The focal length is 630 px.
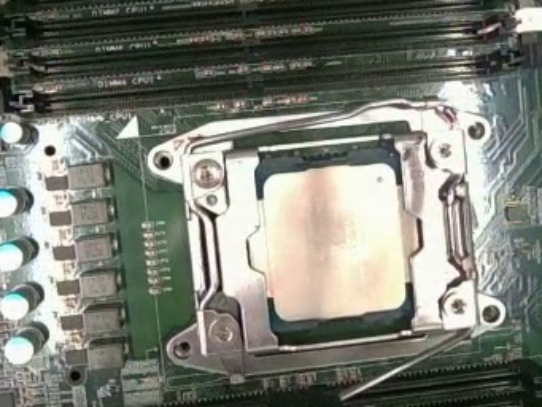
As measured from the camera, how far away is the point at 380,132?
0.186 meters

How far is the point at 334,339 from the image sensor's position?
0.189 meters

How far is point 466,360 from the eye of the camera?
0.649ft

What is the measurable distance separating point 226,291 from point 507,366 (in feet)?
0.297

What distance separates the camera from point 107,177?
184 mm

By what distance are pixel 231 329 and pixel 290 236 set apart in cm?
3.2

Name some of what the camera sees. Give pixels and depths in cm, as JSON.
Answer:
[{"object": "cpu", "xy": [334, 248], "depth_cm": 18.4}]

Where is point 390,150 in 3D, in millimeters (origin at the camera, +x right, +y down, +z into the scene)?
(35, -16, 185)

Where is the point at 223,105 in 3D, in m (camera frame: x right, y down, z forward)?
(-0.014, -0.029, 0.186)

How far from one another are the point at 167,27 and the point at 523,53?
10.2 centimetres

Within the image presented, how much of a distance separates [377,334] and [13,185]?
0.382 feet

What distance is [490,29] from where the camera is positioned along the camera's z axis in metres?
0.184

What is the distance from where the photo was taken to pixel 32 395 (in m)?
0.188

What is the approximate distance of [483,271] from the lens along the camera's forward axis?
0.196m

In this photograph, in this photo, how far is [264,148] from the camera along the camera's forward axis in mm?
184
